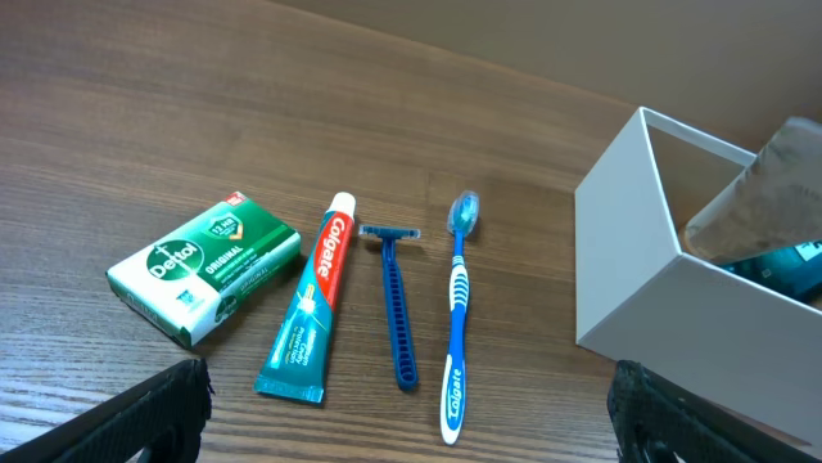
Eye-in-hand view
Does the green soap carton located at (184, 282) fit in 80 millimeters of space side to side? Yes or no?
yes
